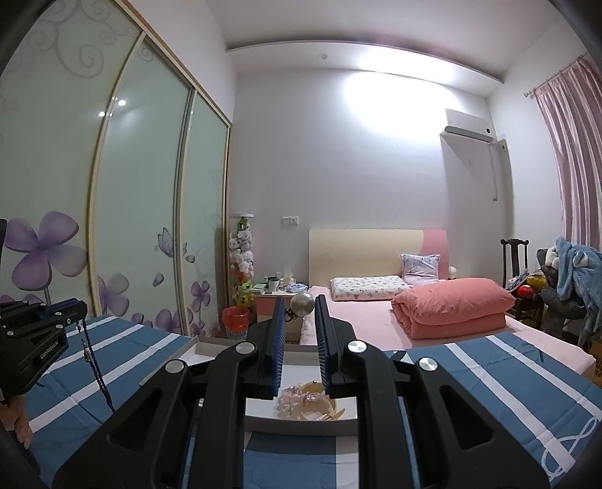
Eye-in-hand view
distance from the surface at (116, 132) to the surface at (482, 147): 3.57 m
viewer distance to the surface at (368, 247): 2.18 m
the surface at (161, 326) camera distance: 1.27 m
